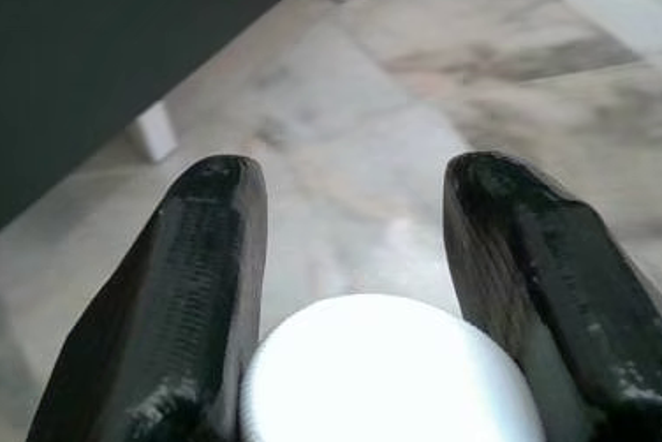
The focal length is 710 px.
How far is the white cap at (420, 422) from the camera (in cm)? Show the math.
Real size ≈ 2.6 cm
Edges: (242, 422), (539, 422)
Apparent size = 539 − 242 = 297 px
Distance = focal length × real size / apparent size = 710 × 2.6 / 297 = 6.2 cm
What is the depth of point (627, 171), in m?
0.893
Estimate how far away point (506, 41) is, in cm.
103.6
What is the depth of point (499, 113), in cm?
95.6
